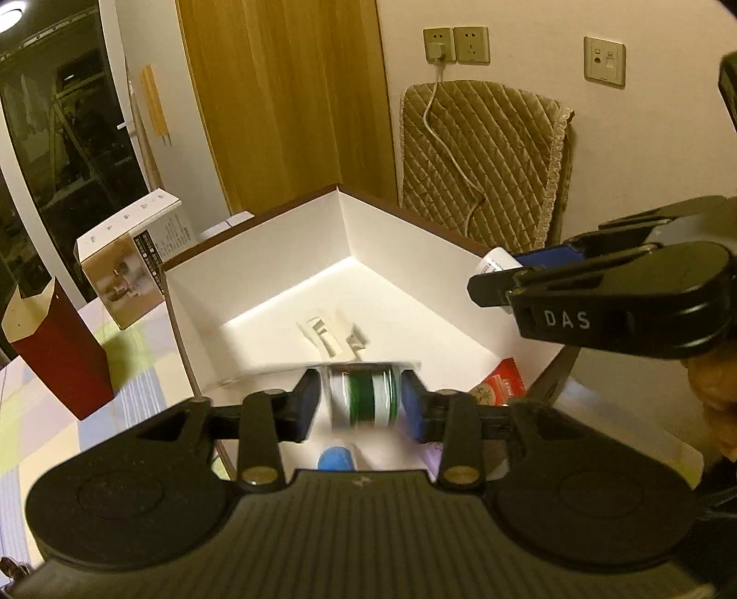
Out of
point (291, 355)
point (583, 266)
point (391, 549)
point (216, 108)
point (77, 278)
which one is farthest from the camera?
point (77, 278)

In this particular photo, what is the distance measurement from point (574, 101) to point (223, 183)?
0.724m

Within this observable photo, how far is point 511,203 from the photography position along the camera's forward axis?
658 millimetres

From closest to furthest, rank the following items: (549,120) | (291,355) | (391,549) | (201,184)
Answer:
(391,549) → (291,355) → (549,120) → (201,184)

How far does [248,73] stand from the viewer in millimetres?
557

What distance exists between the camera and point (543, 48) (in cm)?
47.2

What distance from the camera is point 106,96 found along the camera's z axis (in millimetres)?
1064

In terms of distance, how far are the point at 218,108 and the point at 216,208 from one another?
25.3 cm

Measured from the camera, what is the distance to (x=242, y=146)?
0.626m

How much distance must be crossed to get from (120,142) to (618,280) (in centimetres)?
182.9

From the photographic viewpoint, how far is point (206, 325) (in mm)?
403

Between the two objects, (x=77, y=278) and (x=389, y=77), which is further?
(x=77, y=278)

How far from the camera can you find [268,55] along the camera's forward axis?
0.562m

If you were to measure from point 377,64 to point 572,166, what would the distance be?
547 millimetres

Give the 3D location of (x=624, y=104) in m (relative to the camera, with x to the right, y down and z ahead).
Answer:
(0.484, -0.347, 0.418)

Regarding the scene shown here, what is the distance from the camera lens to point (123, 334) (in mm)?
429

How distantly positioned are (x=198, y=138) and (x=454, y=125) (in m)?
0.557

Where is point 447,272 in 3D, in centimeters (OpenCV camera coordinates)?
(8.4, -2.1, 32.8)

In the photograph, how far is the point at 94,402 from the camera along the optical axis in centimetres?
31.9

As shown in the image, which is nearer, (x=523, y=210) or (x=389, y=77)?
(x=523, y=210)

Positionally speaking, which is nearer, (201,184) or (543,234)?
(543,234)

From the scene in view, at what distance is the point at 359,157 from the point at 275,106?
0.939 feet

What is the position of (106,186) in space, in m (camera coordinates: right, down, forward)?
(-1.252, -0.526, 1.282)
